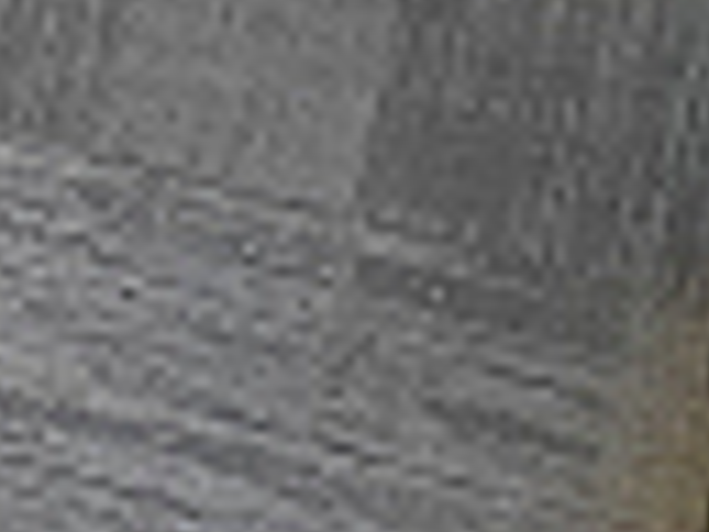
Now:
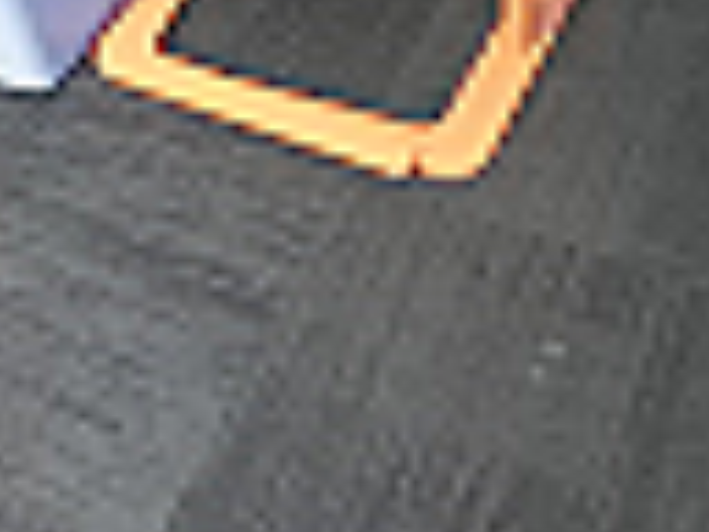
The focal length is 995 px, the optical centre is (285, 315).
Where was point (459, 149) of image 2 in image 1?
out of view
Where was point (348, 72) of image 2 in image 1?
out of view
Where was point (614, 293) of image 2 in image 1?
out of view
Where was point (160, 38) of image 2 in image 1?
out of view
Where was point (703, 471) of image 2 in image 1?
out of view
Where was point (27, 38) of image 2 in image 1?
out of view
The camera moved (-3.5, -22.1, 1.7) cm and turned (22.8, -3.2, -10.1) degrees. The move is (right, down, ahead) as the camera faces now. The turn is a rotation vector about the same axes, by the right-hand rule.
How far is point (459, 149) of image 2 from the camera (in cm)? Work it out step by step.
Same point in image 1: out of view, so can't triangulate
Estimated depth ≈ 103.7 cm
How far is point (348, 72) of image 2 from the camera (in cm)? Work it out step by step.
Same point in image 1: out of view, so can't triangulate
Estimated depth ≈ 110.8 cm
